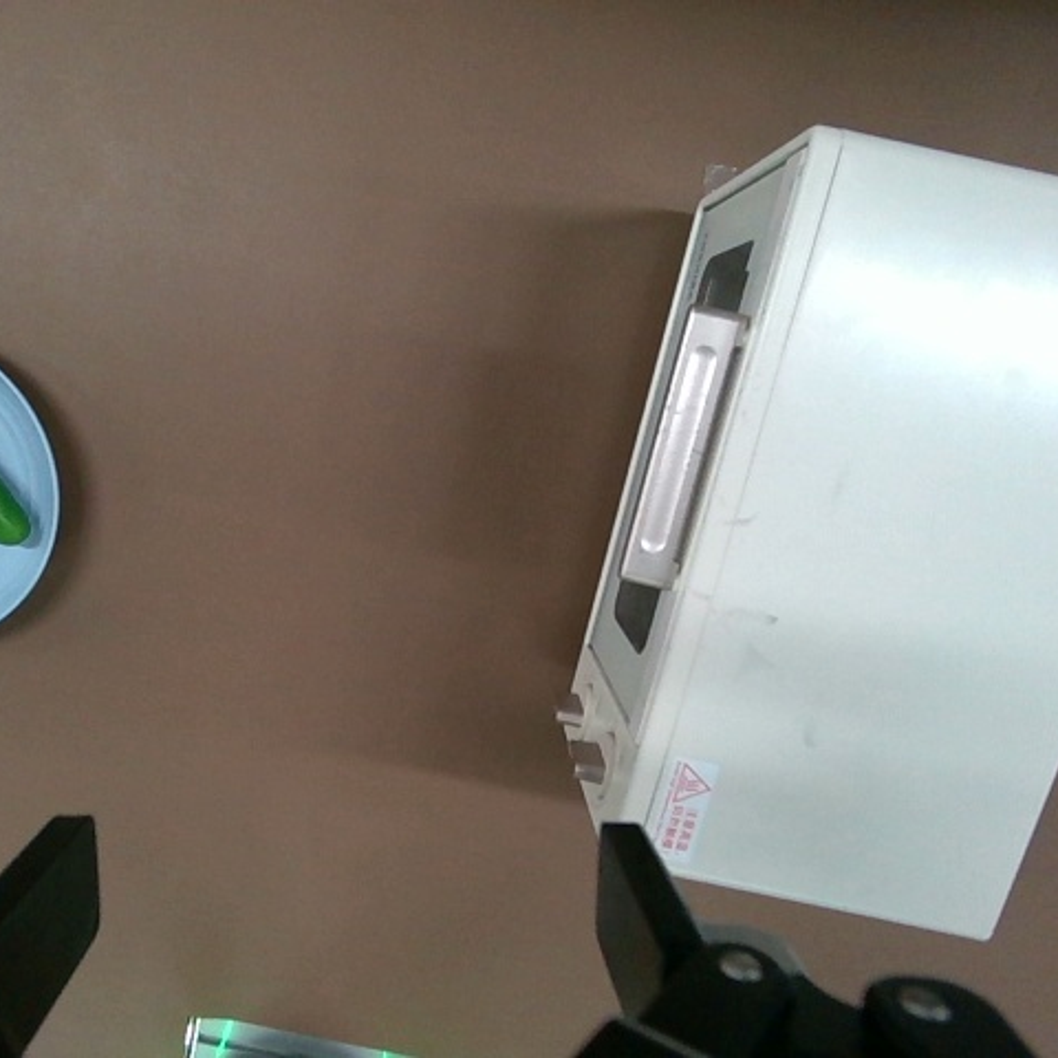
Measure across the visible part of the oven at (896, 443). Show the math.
Physical size ≈ 35.3 cm
Edges: (773, 893), (975, 160)
Size in the image = √((975 − 773)² + (893 − 160)²) = 760 px
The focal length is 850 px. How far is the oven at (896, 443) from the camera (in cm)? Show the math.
Depth = focal length × physical size / size in the image = 850 × 35.3 / 760 = 39.5 cm
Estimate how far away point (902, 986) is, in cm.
9.0
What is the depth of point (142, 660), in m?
0.631
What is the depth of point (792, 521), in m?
0.389
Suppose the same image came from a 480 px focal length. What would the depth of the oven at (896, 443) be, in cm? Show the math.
Depth = focal length × physical size / size in the image = 480 × 35.3 / 760 = 22.3 cm
